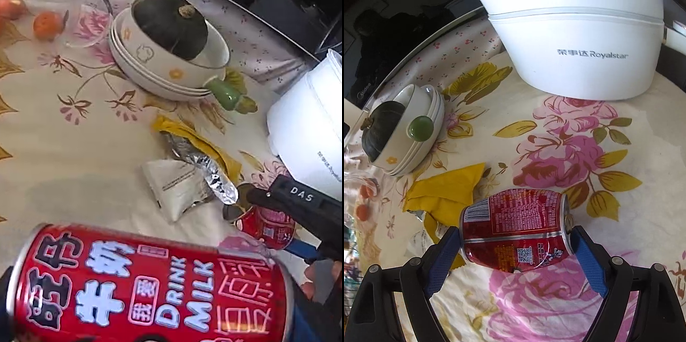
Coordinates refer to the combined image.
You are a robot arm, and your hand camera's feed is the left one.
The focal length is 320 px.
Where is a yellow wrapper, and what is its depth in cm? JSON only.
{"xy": [195, 139], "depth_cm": 35.6}
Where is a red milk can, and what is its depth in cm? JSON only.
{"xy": [149, 305], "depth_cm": 8.9}
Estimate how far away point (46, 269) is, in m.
0.09
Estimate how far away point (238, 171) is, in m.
0.39
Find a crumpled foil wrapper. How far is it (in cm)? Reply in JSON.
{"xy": [211, 171], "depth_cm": 33.6}
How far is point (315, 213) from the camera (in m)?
0.23
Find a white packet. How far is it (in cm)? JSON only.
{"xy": [178, 186], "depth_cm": 32.6}
